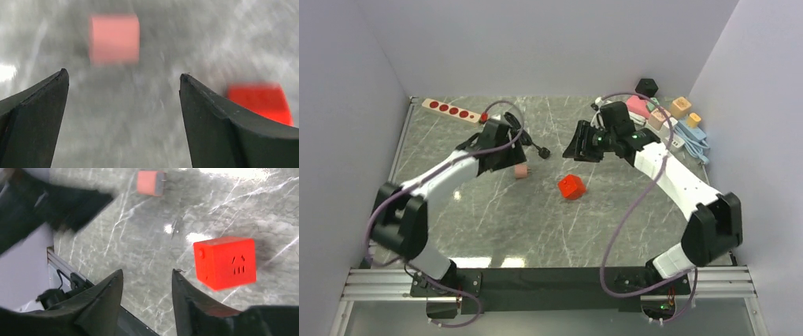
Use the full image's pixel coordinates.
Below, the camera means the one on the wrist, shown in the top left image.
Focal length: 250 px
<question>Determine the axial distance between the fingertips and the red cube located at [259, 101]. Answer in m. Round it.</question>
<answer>0.04 meters</answer>
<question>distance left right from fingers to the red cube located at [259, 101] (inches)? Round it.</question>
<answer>right by 6 inches</answer>
